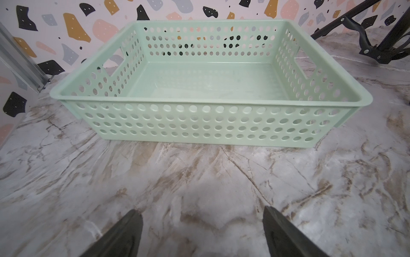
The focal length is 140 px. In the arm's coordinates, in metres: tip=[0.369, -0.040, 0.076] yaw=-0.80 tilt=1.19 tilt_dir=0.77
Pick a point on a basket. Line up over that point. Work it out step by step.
Basket: pixel (199, 124)
Spot straight below the gripper: (203, 233)
Offset right in the image ≈ -0.004 m
Offset up in the image ≈ 0.097 m
Image right, in the arm's axes = (cos(yaw), sin(yaw)) = (cos(-0.80), sin(-0.80)) = (0.697, -0.717)
Image up, in the arm's axes = (-sin(yaw), cos(yaw)) = (0.717, 0.697)
Move = offset right × image right + offset up × image up = -0.004 × (0.697, -0.717) + 0.097 × (0.717, 0.697) = (0.067, 0.070) m
Target = tip + move = (0.369, -0.040) + (0.067, 0.070) = (0.436, 0.030) m
Distance to move = √(0.067² + 0.070²) = 0.097 m
Lined up already (within 0.02 m)? 0.097 ≥ 0.02, so no
